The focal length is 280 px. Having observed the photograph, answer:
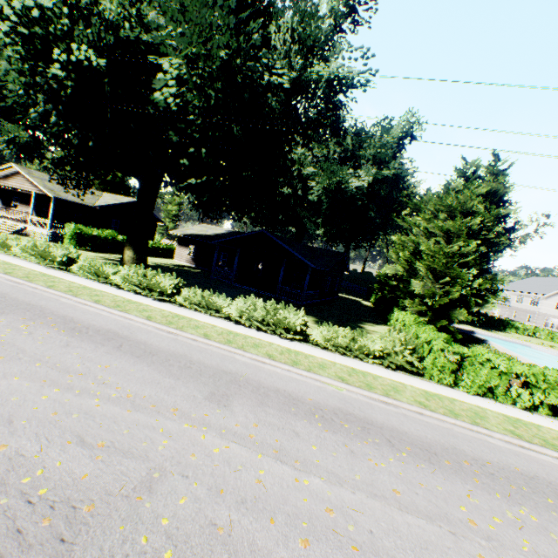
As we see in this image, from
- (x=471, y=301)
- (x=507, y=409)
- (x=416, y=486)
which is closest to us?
(x=416, y=486)

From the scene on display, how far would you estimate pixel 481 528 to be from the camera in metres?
4.81

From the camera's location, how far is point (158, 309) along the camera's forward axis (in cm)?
1294

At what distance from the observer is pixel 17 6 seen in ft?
36.0

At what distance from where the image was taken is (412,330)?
16109mm

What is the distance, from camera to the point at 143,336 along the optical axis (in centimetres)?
980

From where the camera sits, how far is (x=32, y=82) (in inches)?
530

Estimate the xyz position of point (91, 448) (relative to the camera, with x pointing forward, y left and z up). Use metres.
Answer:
(4.61, 3.11, -2.80)

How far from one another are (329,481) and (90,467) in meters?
3.96

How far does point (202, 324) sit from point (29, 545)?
9.17 meters

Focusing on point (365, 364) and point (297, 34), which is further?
point (297, 34)

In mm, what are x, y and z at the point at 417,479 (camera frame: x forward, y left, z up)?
(5688, -2817, -4079)

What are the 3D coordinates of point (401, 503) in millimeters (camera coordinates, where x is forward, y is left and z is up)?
(4957, -2176, -3989)

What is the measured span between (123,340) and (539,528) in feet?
35.7

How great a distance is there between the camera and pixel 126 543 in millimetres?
3373

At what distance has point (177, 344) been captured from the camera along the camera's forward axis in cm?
973

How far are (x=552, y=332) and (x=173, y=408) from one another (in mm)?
61762

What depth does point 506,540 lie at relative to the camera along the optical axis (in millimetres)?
4691

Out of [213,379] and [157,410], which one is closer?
[157,410]

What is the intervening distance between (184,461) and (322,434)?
124 inches

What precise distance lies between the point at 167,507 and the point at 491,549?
16.7 feet

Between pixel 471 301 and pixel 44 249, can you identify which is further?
pixel 471 301

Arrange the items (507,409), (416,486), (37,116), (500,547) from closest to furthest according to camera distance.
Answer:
(500,547), (416,486), (507,409), (37,116)
